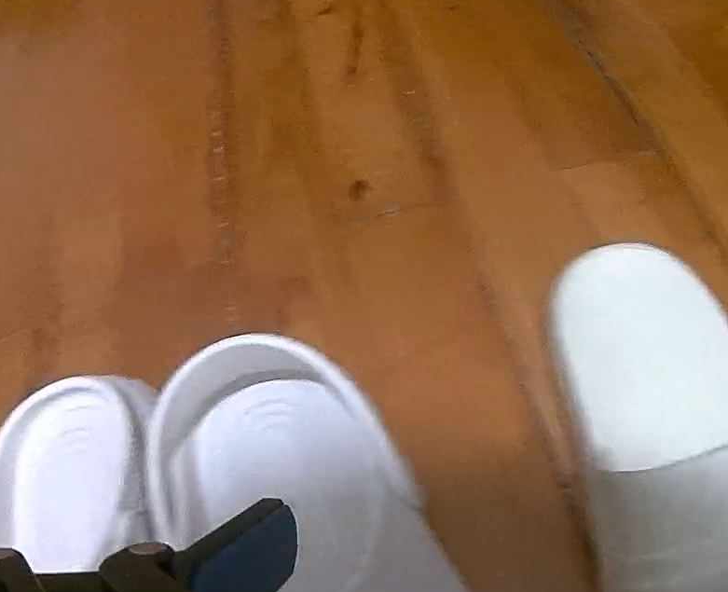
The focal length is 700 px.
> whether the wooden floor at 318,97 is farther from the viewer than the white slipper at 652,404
yes
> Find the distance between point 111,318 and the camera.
38.9 centimeters
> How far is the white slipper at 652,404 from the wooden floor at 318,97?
31.1 centimeters
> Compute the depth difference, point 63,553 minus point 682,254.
-8.2 centimeters
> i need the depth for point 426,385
33.0 centimeters
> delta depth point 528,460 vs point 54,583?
21.3 centimeters
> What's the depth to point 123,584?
8.3 centimeters
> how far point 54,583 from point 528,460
24.7 centimeters
